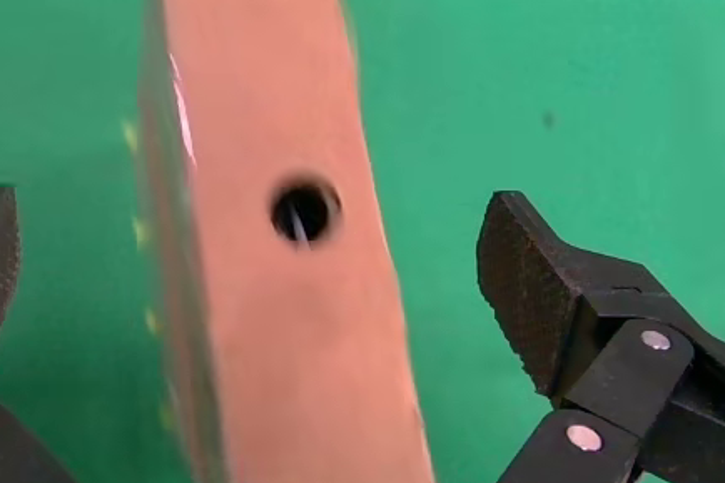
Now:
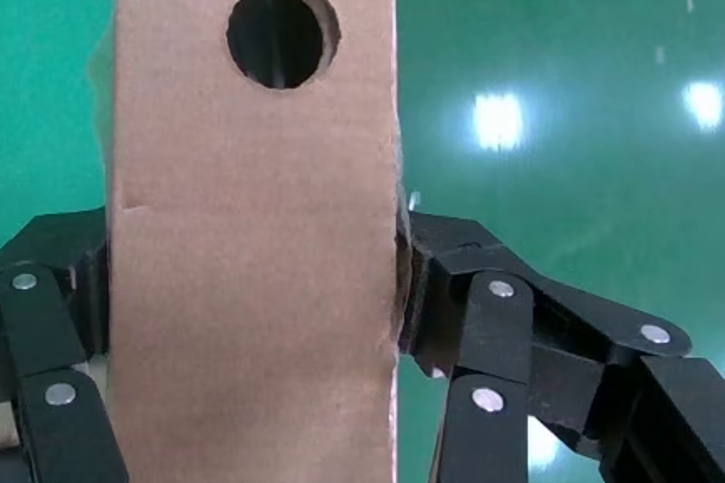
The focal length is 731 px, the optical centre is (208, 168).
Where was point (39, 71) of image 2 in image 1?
[446, 163]
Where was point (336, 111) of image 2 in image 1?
moved
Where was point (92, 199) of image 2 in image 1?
hidden
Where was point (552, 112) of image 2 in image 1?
out of view
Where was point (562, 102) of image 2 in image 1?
out of view
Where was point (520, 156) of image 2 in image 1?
out of view
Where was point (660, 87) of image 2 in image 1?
out of view
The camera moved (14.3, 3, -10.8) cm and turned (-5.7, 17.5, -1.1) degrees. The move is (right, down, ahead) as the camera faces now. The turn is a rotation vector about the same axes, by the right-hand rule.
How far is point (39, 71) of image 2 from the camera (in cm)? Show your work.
In image 1: (446, 163)
Lens distortion: small
With the camera's turn undone = (446, 163) rotated by (5.7, -17.5, 1.1) degrees = (216, 94)
Disparity in x = 216 - 39 = 177 px
Pixels from centre = 216 - 208 = 8 px
Depth = (focal length * move right - pixels from centre * move ahead) / disparity = (731 * 14.3 - 8 * (-10.8)) / 177 = (10453.3 - (-86.4)) / 177 = 10539.7 / 177 = 59.5 cm
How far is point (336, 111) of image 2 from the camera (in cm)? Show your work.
In image 1: it moved, so can't triangulate
Depth by eye: about 12.5 cm
